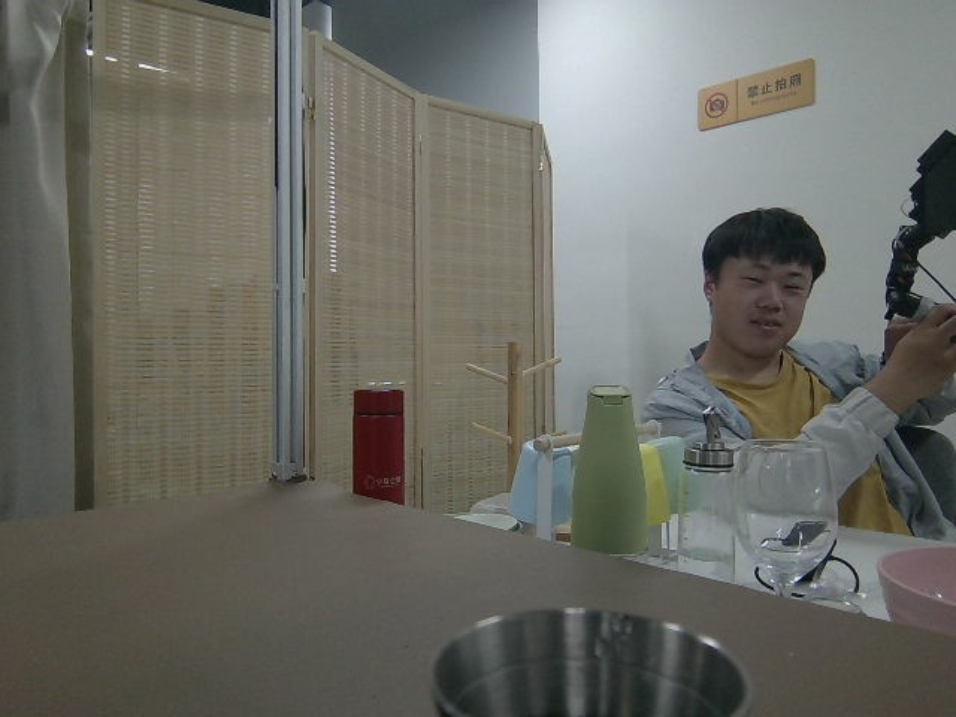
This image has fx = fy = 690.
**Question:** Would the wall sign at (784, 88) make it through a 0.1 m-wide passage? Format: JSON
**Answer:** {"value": false}

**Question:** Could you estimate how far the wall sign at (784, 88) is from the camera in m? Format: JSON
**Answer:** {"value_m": 2.30}

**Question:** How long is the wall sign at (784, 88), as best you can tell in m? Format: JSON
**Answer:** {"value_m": 0.39}

